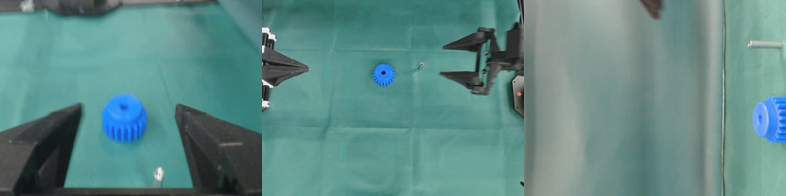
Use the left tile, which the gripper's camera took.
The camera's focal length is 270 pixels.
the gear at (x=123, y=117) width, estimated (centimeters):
6
